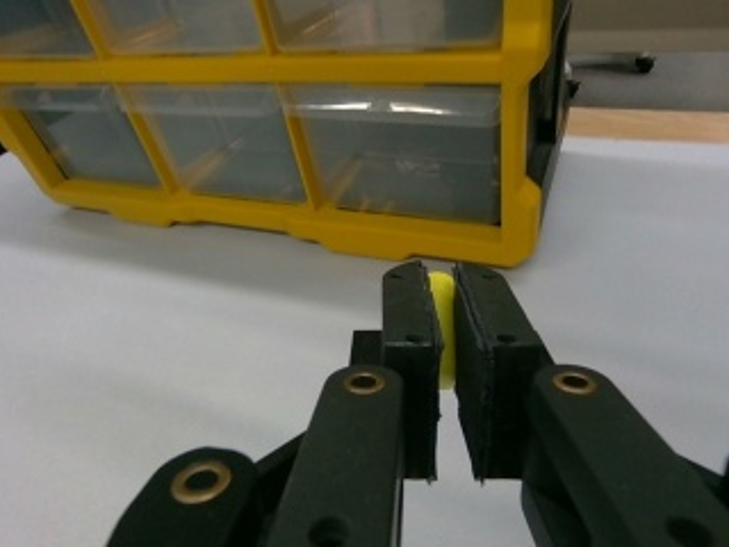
The surface at column 351, row 281 lies at roughly 294 millimeters from the camera.
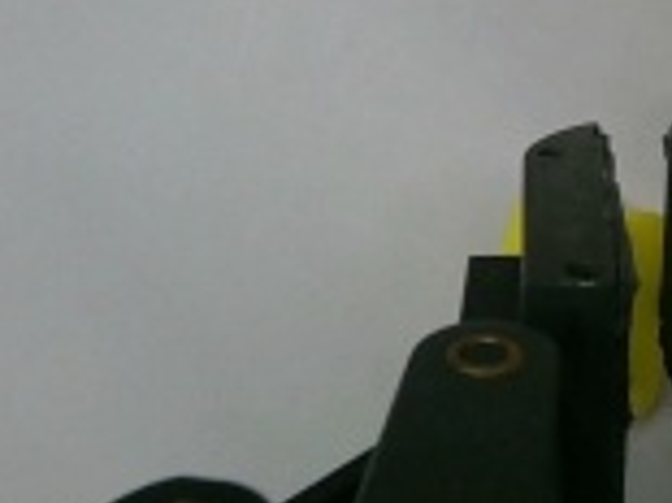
The surface at column 457, row 236 lies at roughly 126 millimeters from the camera.
